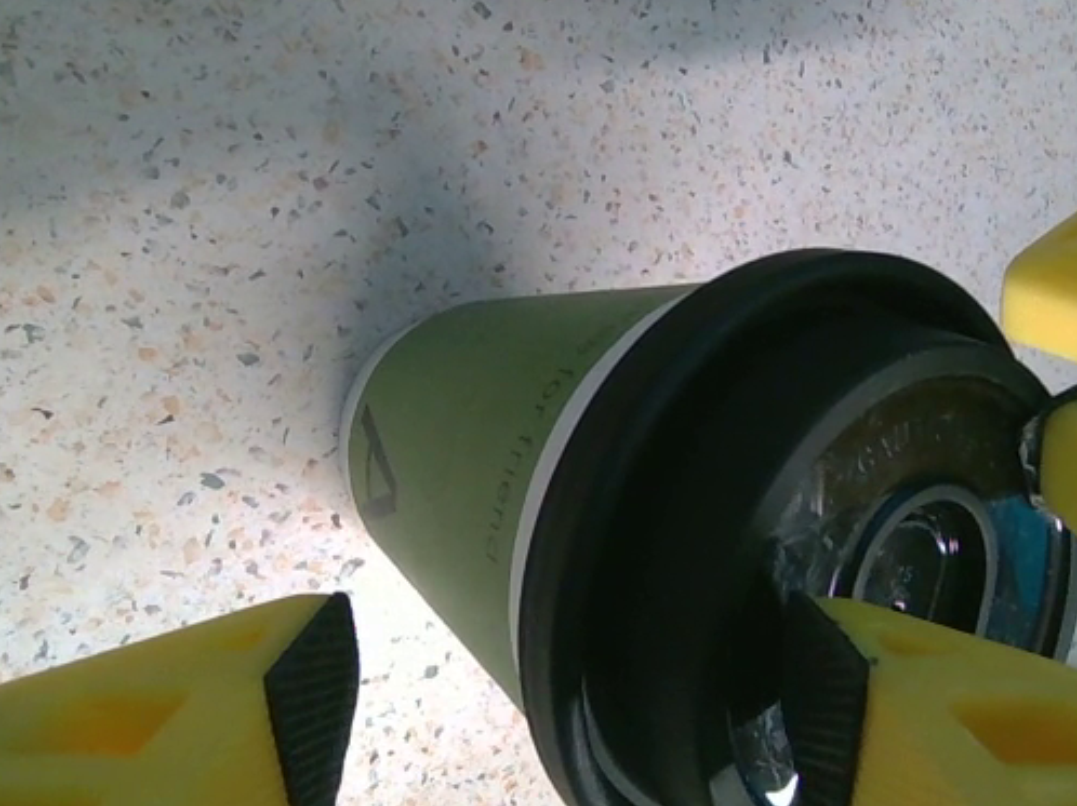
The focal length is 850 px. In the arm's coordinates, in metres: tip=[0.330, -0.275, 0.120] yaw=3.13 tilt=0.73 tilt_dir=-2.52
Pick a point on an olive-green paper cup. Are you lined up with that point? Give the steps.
Olive-green paper cup: at (481, 463)
Going straight down, the gripper lands at: (567, 638)
Offset right in the image ~ 0.003 m
Offset up in the image ~ 0.014 m
Image right, in the arm's axes = (cos(yaw), sin(yaw)) = (cos(3.13), sin(3.13)) = (-1.000, 0.012)
Image up, in the arm's axes = (-sin(yaw), cos(yaw)) = (-0.012, -1.000)
Move = offset right * image right + offset up * image up = 0.003 * (-1.000, 0.012) + 0.014 * (-0.012, -1.000) = (-0.003, -0.014) m
Target = tip + move = (0.330, -0.275) + (-0.003, -0.014) = (0.327, -0.289) m
Length of the move = sqrt((-0.003)**2 + (-0.014)**2) = 0.014 m
Lined up (within 0.02 m)? 0.014 < 0.02, so yes
